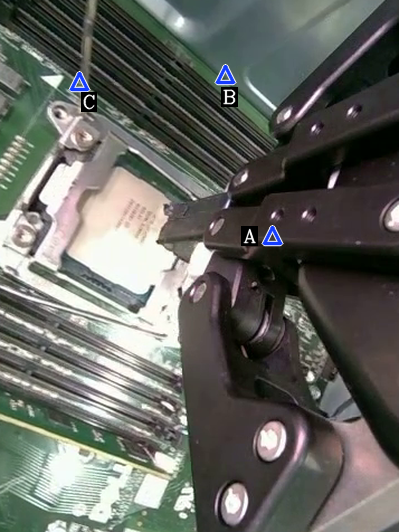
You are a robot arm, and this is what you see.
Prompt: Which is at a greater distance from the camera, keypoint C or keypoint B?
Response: Keypoint B, I'd say.

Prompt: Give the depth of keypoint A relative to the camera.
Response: It's about 0.091 m away.

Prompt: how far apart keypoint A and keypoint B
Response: They're about 0.149 m apart.

